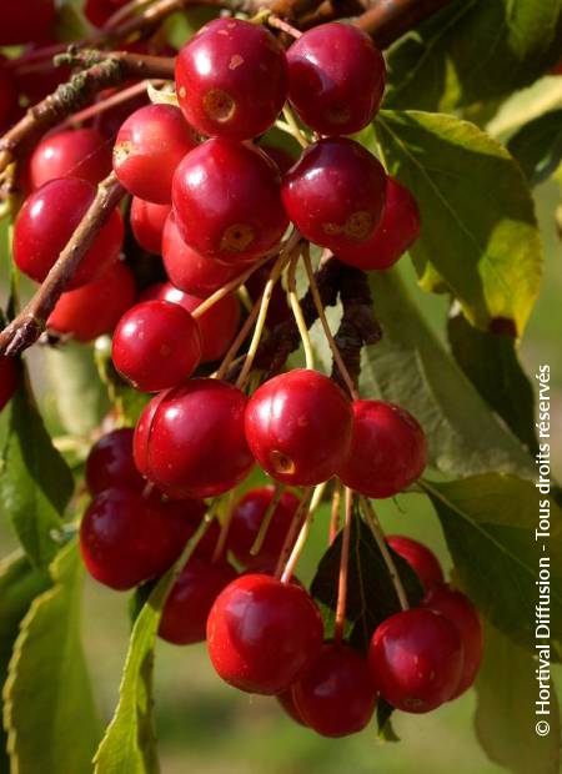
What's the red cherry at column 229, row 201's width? 21 mm
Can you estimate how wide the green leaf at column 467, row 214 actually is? 25 mm
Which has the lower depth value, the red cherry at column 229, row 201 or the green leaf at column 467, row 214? the red cherry
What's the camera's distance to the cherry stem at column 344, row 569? 349 mm
